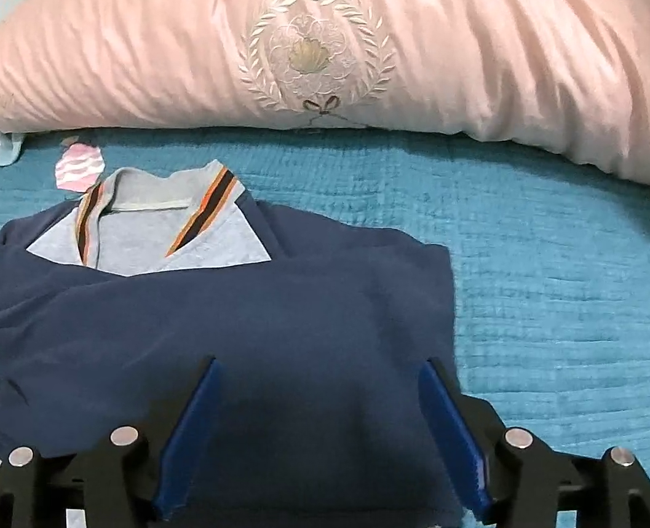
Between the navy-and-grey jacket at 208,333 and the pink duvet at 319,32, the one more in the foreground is the navy-and-grey jacket.
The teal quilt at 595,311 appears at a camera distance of 9.5 inches.
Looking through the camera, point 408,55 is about 10.7 inches away.
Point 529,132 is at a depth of 12.4 inches.
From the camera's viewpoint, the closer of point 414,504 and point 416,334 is point 414,504.
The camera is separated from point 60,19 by 11.5 inches.
